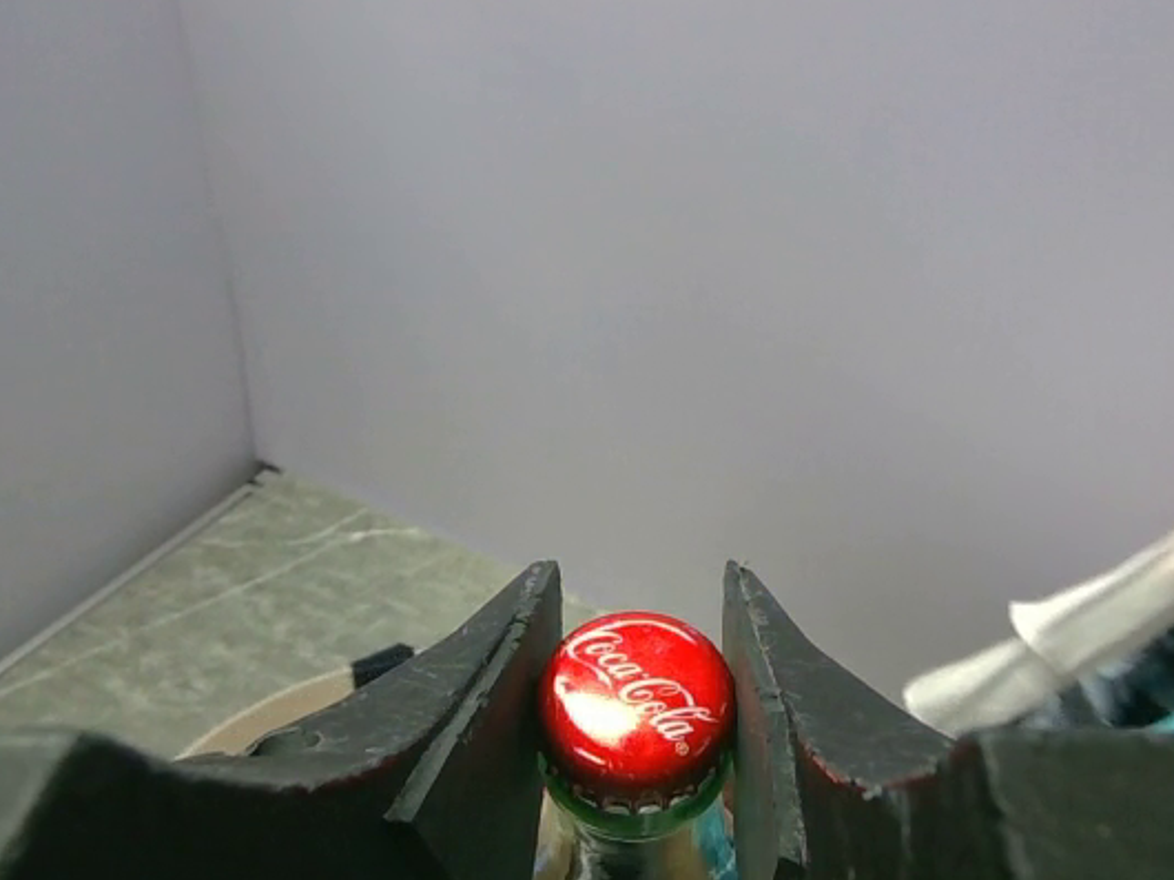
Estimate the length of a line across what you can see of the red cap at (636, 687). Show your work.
True size ≈ 2.7 cm
Edges: (636, 612), (636, 810)
Size in pixels = 810 - 612 = 198 px
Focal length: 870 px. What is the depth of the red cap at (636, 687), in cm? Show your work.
Distance from the camera = focal length * true size / size in pixels = 870 * 2.7 / 198 = 11.9 cm
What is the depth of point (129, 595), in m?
0.834
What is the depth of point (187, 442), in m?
0.920
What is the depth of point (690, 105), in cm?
61.9
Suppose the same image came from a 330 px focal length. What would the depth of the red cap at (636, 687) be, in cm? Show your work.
Distance from the camera = focal length * true size / size in pixels = 330 * 2.7 / 198 = 4.5 cm
